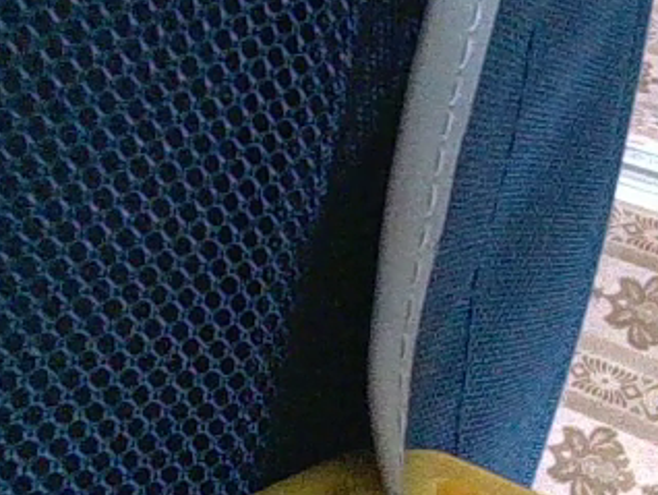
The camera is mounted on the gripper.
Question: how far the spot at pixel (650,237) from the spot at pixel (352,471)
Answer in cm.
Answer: Straight line: 69.2 centimeters.

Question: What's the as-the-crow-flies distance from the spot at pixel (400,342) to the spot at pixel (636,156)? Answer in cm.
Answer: Approximately 69.5 centimeters.

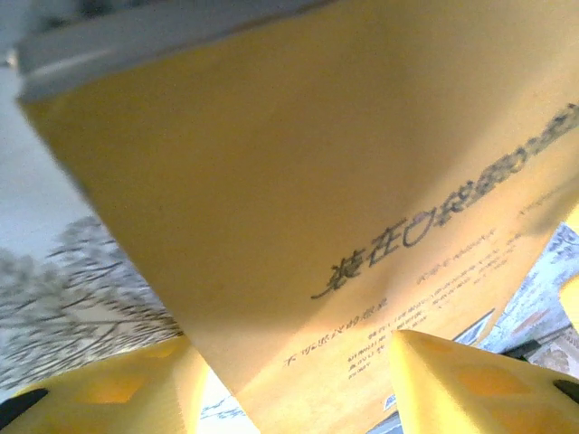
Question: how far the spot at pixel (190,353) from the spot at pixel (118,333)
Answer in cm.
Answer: Straight line: 1.6 centimeters.

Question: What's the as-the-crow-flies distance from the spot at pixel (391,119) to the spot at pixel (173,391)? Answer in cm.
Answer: Approximately 6.6 centimeters.

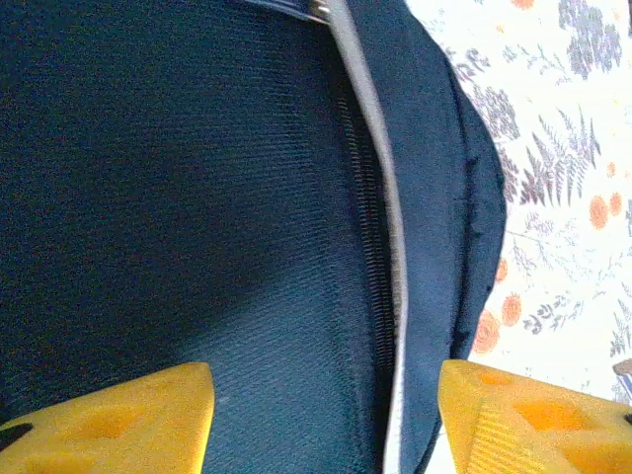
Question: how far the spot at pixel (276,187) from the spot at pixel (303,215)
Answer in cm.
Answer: Straight line: 1.3 centimeters.

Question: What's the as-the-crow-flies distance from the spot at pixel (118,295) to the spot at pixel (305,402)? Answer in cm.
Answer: Approximately 6.8 centimeters.

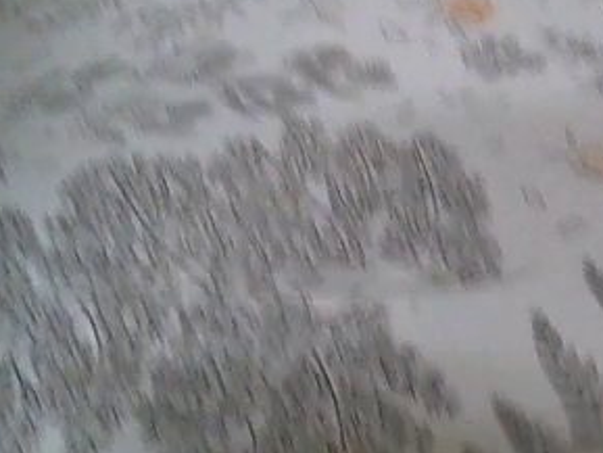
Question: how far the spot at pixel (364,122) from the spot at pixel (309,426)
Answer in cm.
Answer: Straight line: 8.2 centimeters.

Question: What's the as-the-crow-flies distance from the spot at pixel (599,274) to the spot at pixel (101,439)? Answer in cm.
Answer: Approximately 10.8 centimeters.

